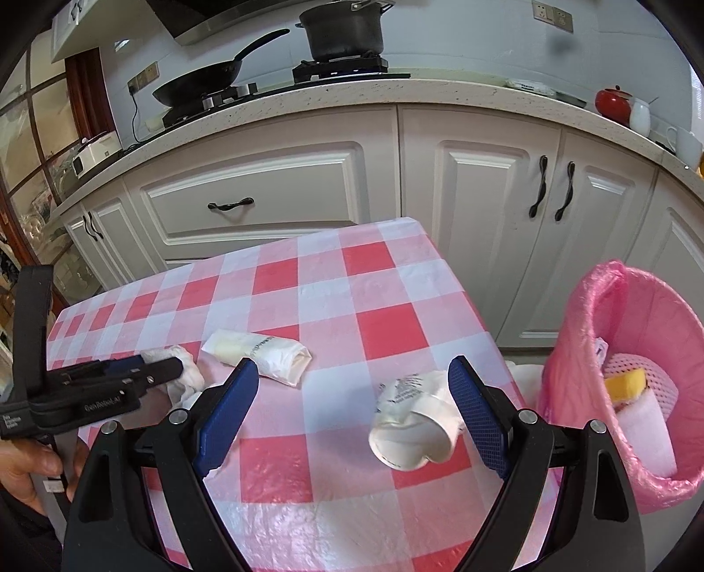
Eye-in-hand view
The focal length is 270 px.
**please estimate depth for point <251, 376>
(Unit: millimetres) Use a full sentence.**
The distance between the camera and point <251, 376> comes out to 106 millimetres.

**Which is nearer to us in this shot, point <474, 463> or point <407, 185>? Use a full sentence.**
Comparing point <474, 463> and point <407, 185>, the smaller distance from the camera belongs to point <474, 463>.

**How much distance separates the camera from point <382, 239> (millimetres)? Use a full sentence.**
The camera is separated from point <382, 239> by 354 millimetres.

